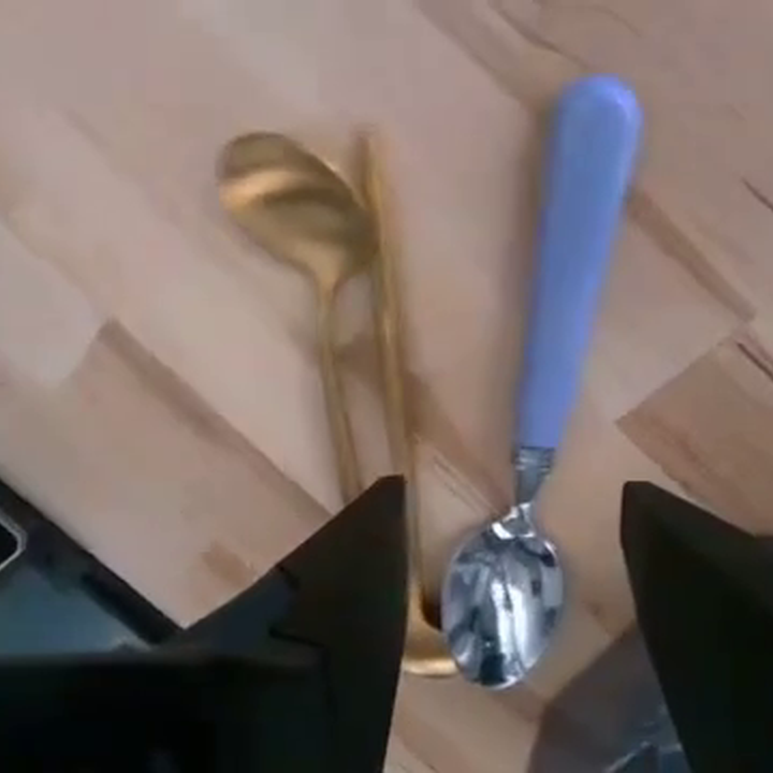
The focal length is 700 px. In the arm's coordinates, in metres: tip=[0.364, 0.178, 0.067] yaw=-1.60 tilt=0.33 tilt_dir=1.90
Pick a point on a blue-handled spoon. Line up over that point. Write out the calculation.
Blue-handled spoon: at (567, 258)
Going straight down, the gripper lands at: (604, 332)
Gap right in the picture ≈ -0.010 m
Gap up in the picture ≈ 0.019 m
Picture right, in the arm's axes = (cos(yaw), sin(yaw)) = (cos(-1.60), sin(-1.60)) = (-0.029, -1.000)
Picture up, in the arm's axes = (-sin(yaw), cos(yaw)) = (1.000, -0.029)
Move = gap right * picture right + gap up * picture up = -0.010 * (-0.029, -1.000) + 0.019 * (1.000, -0.029) = (0.019, 0.009) m
New position = tip + move = (0.364, 0.178) + (0.019, 0.009) = (0.383, 0.187) m
Length of the move = sqrt(0.019^2 + 0.009^2) = 0.021 m
Lined up before moving (within 0.02 m)? 0.021 >= 0.02, so no
